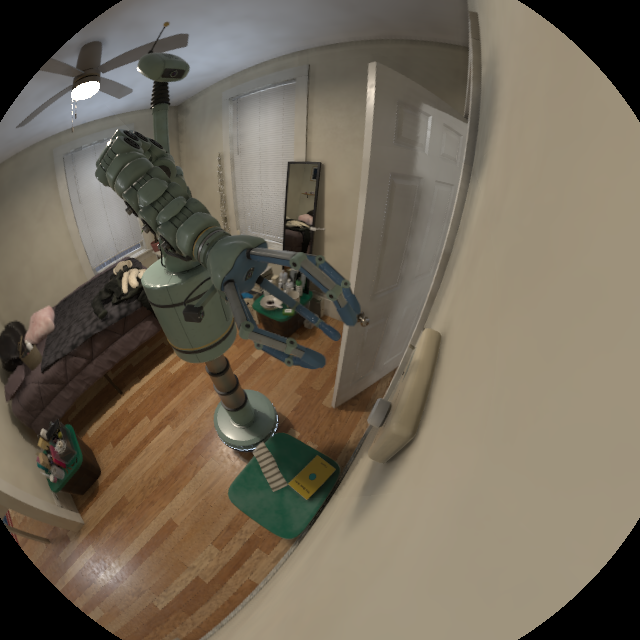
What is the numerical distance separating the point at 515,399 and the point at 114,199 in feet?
11.901

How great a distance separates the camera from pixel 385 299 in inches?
46.43

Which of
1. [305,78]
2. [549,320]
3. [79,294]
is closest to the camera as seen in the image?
[549,320]

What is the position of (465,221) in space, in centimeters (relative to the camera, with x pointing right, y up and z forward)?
(27.7, 18.8, 34.2)

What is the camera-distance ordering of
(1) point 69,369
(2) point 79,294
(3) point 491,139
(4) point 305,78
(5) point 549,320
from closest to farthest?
1. (5) point 549,320
2. (3) point 491,139
3. (1) point 69,369
4. (4) point 305,78
5. (2) point 79,294

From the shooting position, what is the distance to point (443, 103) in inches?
22.75

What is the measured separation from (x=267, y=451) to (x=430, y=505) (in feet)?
4.223

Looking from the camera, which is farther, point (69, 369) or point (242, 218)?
point (242, 218)

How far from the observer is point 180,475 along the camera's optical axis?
115.1 cm

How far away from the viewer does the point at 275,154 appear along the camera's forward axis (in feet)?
5.750

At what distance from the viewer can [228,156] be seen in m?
1.943

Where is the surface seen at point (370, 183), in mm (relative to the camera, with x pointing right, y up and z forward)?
(178, 480, 685)

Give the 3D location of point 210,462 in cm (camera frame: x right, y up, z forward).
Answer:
(-79.0, -102.8, 127.9)

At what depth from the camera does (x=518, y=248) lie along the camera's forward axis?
8.0 centimetres

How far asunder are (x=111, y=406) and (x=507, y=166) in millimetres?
2724

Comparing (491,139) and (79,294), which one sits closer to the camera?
(491,139)

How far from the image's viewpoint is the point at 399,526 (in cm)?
7.6

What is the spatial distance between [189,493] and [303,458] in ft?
3.038

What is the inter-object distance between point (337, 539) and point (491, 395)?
252 mm

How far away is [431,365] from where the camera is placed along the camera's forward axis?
0.214 m

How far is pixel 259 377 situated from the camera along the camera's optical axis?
189.8 cm

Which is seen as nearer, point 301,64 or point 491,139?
point 491,139

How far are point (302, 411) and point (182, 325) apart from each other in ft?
4.234
